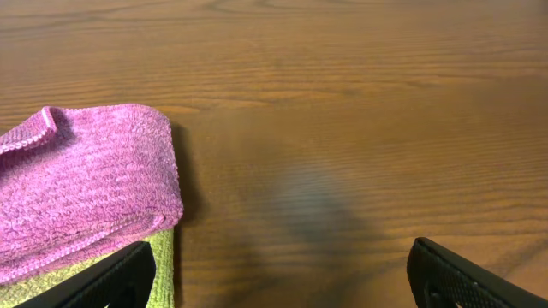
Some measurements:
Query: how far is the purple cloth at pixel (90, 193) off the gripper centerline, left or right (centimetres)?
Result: Left 11.0 centimeters.
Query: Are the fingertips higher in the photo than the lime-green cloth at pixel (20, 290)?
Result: Yes.
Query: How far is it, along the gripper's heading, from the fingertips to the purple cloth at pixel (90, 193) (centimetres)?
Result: 6.7 centimeters.
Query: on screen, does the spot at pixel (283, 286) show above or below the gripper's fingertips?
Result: Below.
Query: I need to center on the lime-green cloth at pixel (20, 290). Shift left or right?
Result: Left.
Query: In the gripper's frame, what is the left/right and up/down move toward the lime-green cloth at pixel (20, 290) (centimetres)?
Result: Left 14.9 centimeters, down 7.0 centimeters.
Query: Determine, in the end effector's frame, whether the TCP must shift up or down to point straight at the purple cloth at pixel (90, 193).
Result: Down.
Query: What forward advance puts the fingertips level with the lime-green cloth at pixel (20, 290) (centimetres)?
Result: 3.9 centimeters.
